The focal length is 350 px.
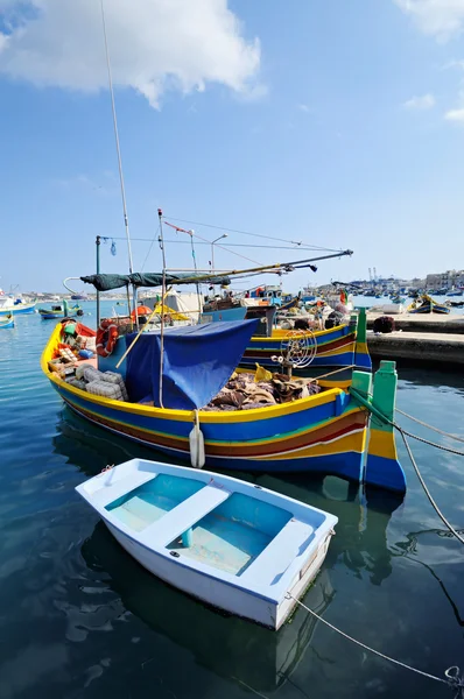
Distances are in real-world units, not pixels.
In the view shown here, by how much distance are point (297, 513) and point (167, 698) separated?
2118mm

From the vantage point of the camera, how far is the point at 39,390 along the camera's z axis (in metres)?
13.6

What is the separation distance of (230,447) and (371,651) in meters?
3.50

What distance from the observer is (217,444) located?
20.9 ft

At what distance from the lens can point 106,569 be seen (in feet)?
14.4

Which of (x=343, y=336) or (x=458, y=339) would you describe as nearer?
(x=343, y=336)

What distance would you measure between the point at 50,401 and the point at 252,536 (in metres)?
10.1

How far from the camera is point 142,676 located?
10.3 feet

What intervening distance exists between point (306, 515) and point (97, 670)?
255cm

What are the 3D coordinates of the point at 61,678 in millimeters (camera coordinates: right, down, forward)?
(-1561, 3010, 3154)

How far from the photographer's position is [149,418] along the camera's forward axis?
687cm

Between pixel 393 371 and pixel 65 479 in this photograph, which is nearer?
pixel 393 371

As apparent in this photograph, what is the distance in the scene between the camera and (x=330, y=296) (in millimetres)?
52000

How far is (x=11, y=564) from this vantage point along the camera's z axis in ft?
14.9

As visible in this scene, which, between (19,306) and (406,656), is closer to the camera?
(406,656)

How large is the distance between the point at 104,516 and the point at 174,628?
4.71 ft

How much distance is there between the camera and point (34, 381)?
15.2 meters

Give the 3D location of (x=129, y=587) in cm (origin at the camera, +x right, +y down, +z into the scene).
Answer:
(-121, 283, 409)

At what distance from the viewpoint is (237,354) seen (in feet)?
24.2

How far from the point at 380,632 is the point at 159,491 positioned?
3.38m

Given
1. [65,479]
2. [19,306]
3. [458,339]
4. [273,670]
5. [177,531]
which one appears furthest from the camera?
[19,306]

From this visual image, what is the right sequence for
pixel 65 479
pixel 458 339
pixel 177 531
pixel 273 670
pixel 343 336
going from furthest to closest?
pixel 458 339, pixel 343 336, pixel 65 479, pixel 177 531, pixel 273 670

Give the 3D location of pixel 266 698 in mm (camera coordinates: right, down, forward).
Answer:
(293, 2974, 2939)
